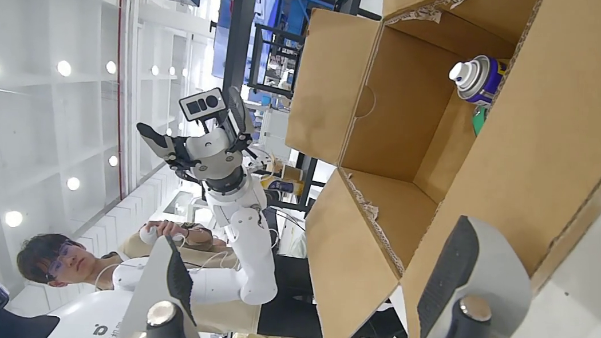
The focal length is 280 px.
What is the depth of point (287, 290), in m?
1.205
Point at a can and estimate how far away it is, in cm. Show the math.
Pixel: (478, 78)
Edge pixels: (465, 99), (484, 55)
Size in the image = sqrt((484 - 465)^2 + (99 - 55)^2) = 48 px
Real size ≈ 4.9 cm
Depth = focal length * real size / size in the image = 280 * 4.9 / 48 = 28.6 cm
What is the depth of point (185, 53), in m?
5.016
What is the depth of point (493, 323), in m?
0.074
